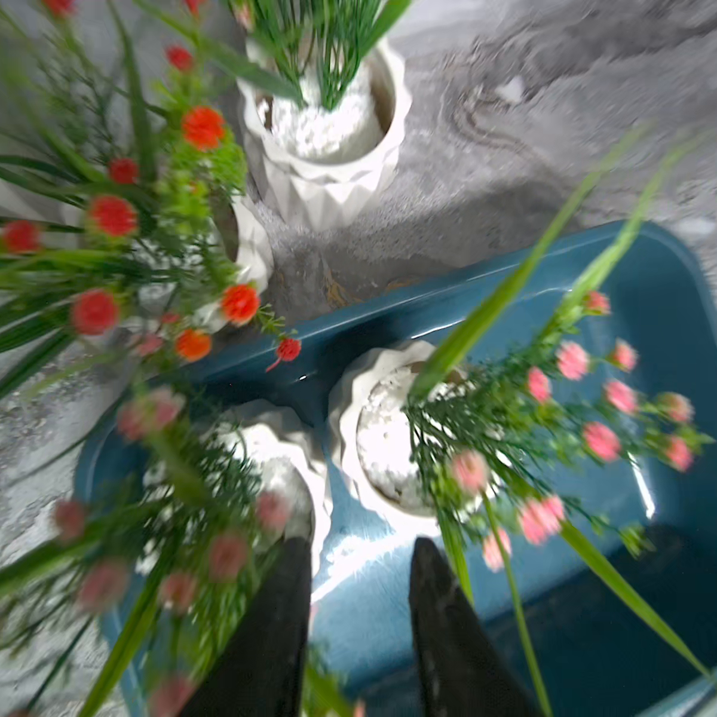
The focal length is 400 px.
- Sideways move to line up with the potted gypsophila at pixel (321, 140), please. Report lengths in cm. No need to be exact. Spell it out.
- Left: two centimetres
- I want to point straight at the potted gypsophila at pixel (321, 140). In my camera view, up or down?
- Up
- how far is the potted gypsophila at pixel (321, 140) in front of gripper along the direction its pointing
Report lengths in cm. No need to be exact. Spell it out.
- Seventeen centimetres
